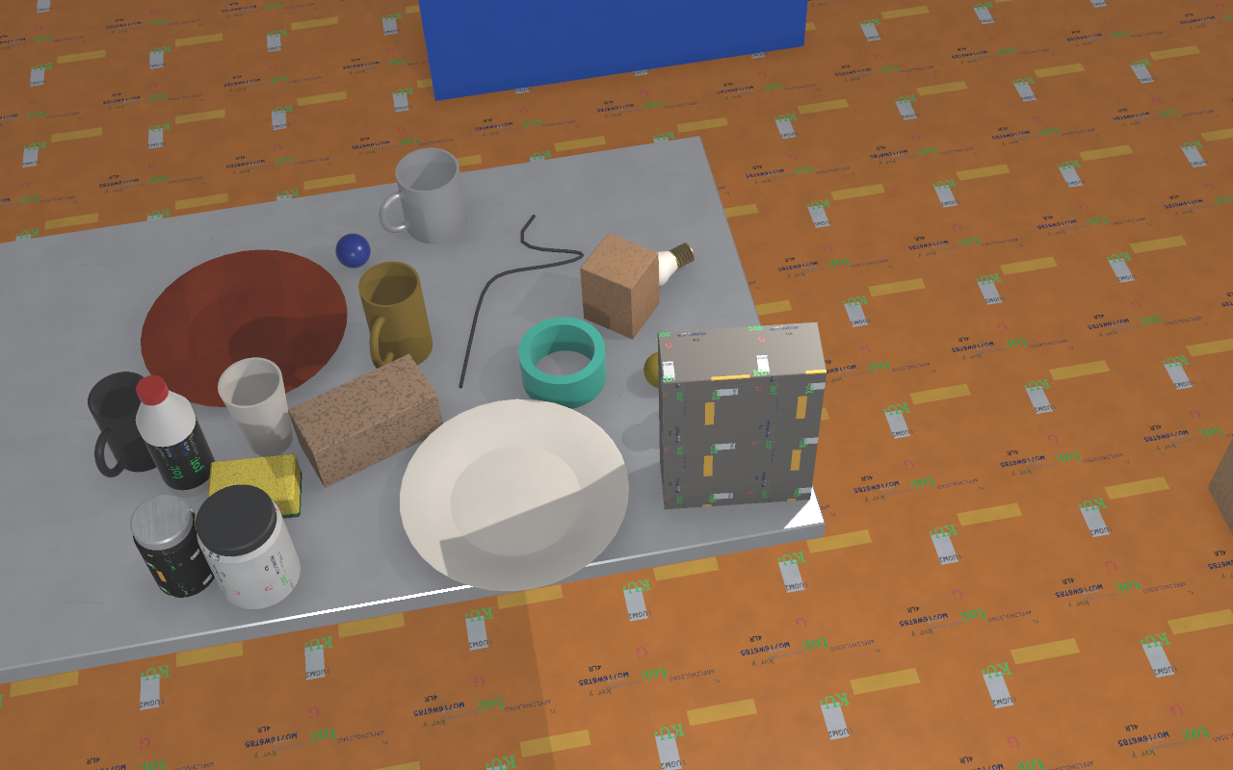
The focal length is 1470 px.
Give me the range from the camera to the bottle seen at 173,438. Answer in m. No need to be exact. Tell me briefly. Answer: About 1.6 metres.
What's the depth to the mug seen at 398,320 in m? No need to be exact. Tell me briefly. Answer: Around 1.7 metres.
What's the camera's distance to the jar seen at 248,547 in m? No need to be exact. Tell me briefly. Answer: Estimated at 1.5 metres.
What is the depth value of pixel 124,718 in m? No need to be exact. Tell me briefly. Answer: Looks like 2.5 metres.
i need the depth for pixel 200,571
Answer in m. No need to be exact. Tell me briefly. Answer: Pixel 200,571 sits about 1.5 metres away.
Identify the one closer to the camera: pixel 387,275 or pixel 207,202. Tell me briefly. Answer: The nearer one is pixel 387,275.
